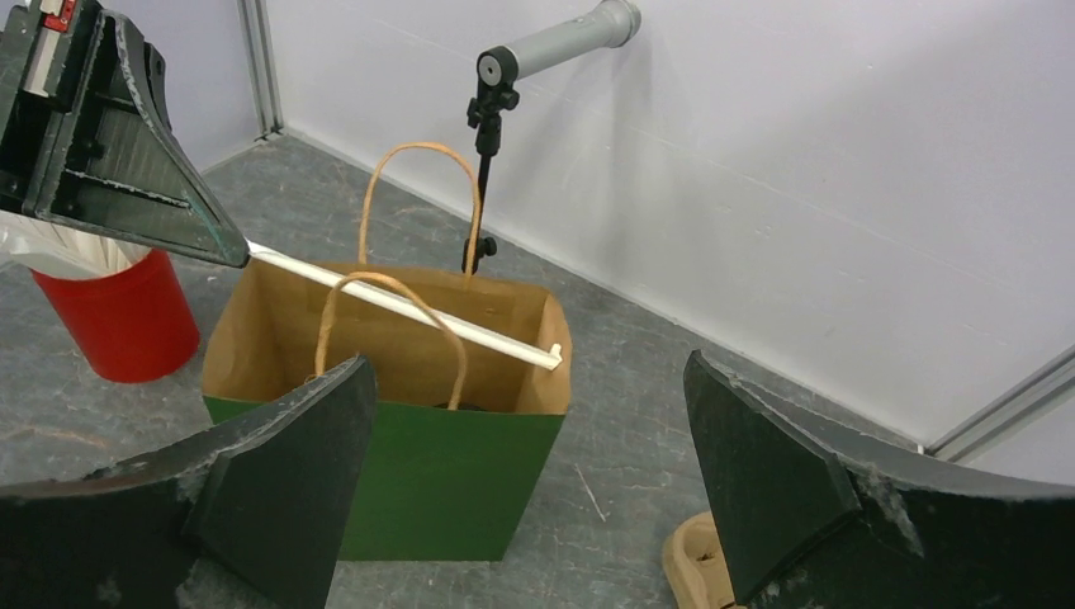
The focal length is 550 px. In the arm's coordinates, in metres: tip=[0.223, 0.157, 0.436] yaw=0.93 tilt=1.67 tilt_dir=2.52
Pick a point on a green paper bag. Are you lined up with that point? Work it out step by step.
Green paper bag: pixel (453, 466)
Where the gripper would land if lowered vertically: below the image
Offset right in the image: about -0.013 m
Offset up in the image: about 0.093 m
Image right, in the arm's axes = (cos(yaw), sin(yaw)) = (cos(0.93), sin(0.93)) = (0.598, 0.802)
Image up, in the arm's axes = (-sin(yaw), cos(yaw)) = (-0.802, 0.598)
Move = offset right * image right + offset up * image up = -0.013 * (0.598, 0.802) + 0.093 * (-0.802, 0.598) = (-0.082, 0.045) m
Target = tip + move = (0.223, 0.157) + (-0.082, 0.045) = (0.141, 0.202) m
Distance to move = sqrt((-0.082)^2 + 0.045^2) = 0.094 m
Lined up (within 0.02 m)? 0.094 >= 0.02, so no
